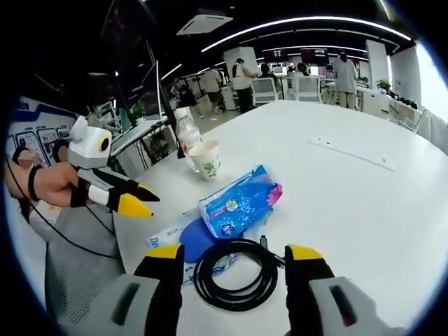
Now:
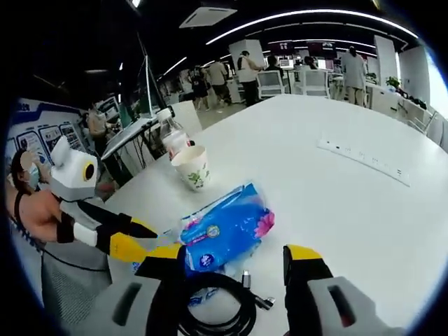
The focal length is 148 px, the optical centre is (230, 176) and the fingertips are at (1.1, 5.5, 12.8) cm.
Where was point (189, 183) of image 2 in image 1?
[202, 173]
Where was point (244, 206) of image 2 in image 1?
[256, 184]
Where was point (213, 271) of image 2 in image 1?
[234, 238]
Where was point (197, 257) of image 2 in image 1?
[219, 228]
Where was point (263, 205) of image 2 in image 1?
[271, 181]
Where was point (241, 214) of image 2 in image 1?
[254, 190]
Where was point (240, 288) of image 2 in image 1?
[260, 249]
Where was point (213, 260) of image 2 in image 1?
[233, 229]
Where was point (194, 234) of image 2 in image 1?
[215, 208]
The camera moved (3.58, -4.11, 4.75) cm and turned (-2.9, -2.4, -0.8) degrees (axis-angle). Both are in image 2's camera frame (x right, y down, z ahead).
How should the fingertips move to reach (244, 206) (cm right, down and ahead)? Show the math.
In image 1: (256, 184)
Lens distortion: small
With the camera's turn undone = (256, 184) rotated by (2.9, 2.4, 0.8) degrees = (262, 177)
Disparity in y = 177 - 206 = -29 px
Pixels from centre = 177 - 176 = 1 px
Depth = (focal length * move down - pixels from centre * move ahead) / disparity = (148 * (-4.11) - 1 * 4.75) / (-29) = (-608.28 - 4.75) / (-29) = -613.03 / (-29) = 21.1 cm
Right of the camera ≈ 2.0 cm
Down from the camera ≈ 4.5 cm
From the fingertips = (right, down, depth) - fingertips = (2.0, 4.5, 21.1) - (1.1, 5.5, 12.8) = (0.9, -1.0, 8.3) cm
Would closing now pinch that exact spot? no
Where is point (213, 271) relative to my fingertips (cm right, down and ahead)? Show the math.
In image 1: (234, 238)
Lens distortion: too large to triangulate
Estimated depth ≈ 16.1 cm
Right of the camera ≈ -2.2 cm
Down from the camera ≈ 12.3 cm
From the fingertips = (right, down, depth) - fingertips = (-2.2, 12.3, 16.1) - (1.1, 5.5, 12.8) = (-3.3, 6.8, 3.3) cm
Would closing now pinch that exact spot? no
